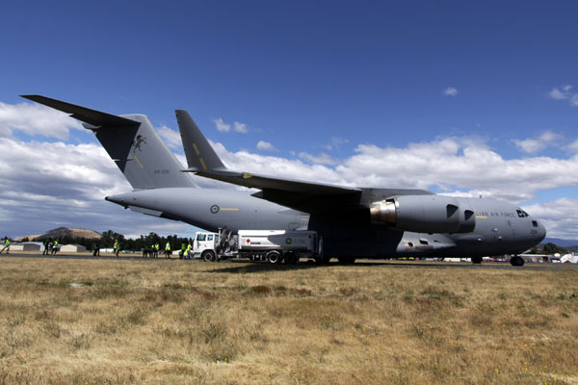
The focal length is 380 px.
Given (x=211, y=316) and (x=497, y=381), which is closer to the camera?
(x=497, y=381)

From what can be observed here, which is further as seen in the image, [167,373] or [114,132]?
[114,132]

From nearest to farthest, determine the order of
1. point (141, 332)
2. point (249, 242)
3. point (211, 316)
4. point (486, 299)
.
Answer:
point (141, 332) < point (211, 316) < point (486, 299) < point (249, 242)

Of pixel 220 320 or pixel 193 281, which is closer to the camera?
pixel 220 320

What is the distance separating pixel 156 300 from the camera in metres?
7.25

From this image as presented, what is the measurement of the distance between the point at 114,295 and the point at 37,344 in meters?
3.55

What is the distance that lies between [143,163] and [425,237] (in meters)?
15.0

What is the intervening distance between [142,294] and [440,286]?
7.28m

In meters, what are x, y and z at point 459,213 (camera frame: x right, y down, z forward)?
(6.76, 0.82, 15.05)

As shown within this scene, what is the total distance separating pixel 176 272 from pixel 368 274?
21.0ft

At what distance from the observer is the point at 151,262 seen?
733 inches

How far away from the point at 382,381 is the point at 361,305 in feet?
12.1

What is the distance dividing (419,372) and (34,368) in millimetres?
3651

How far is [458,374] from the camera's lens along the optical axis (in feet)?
11.6

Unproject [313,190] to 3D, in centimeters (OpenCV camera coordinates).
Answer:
(100, -10, 1548)

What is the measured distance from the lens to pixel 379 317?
6035 millimetres

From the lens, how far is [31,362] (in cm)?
375

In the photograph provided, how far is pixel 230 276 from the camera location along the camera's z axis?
11.6 m

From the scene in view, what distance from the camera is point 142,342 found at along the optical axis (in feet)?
14.7

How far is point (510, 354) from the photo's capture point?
419 centimetres

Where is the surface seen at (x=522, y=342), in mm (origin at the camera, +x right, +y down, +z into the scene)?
(2925, 1875, 4738)

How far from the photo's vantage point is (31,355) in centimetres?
396

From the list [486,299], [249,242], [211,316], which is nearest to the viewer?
[211,316]
